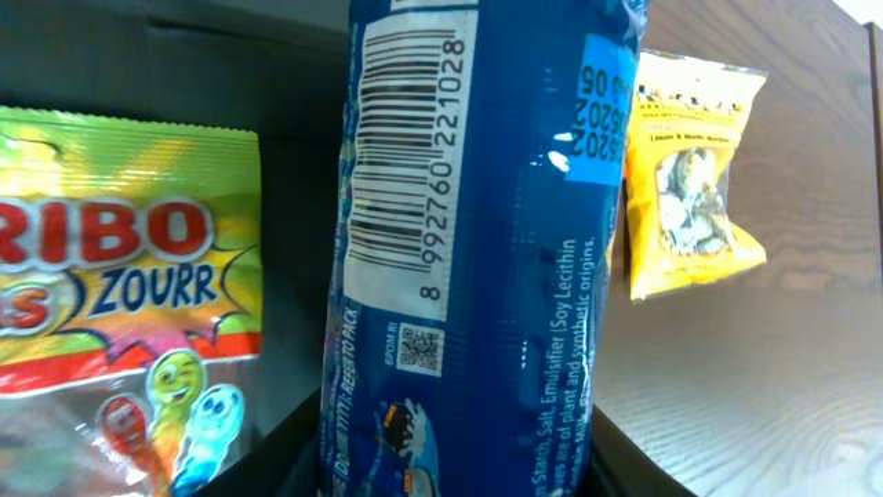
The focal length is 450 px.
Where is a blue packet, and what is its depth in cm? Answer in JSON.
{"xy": [489, 105], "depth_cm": 5.2}
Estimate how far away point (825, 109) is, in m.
0.504
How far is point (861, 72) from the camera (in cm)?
56.9
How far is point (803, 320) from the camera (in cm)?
44.7
